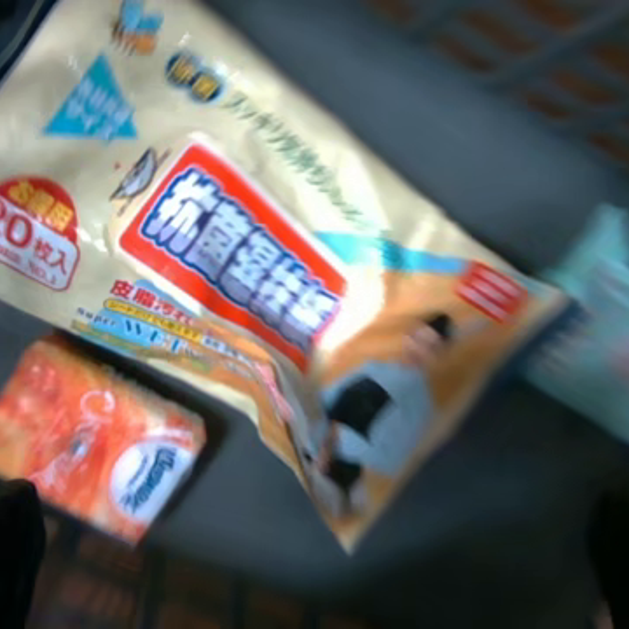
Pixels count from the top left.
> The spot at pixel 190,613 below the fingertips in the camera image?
yep
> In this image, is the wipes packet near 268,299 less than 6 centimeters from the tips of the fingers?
nope
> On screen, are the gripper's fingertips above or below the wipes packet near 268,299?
below
